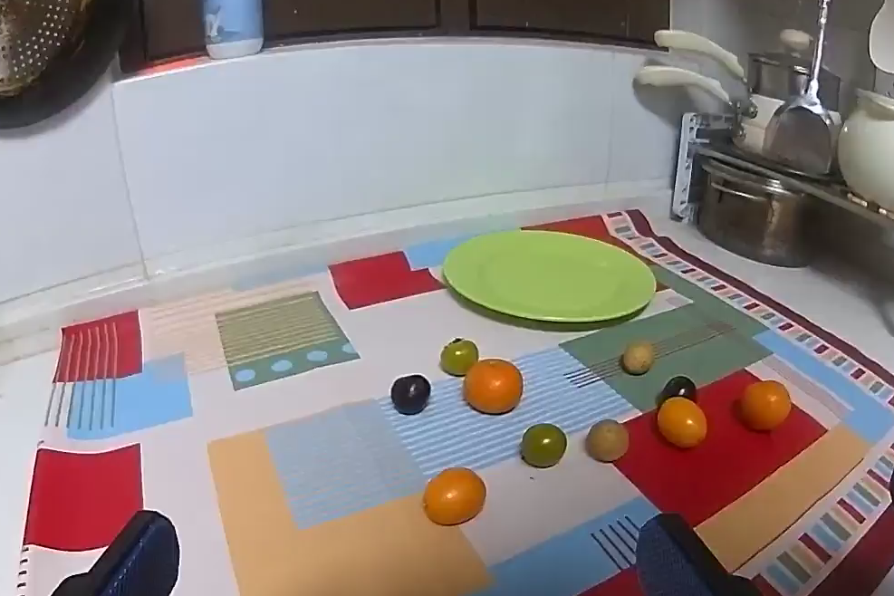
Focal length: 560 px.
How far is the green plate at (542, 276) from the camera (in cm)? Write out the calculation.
Physical size ~ 21.7 cm
Edge pixels: (444, 261), (653, 291)
Size in pixels = sqrt((653 - 444)**2 + (291 - 261)**2) = 211 px
Distance = focal length * physical size / size in pixels = 560 * 21.7 / 211 = 57.6 cm
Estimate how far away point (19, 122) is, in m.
0.388
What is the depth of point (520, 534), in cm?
29.6
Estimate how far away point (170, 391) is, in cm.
42.6
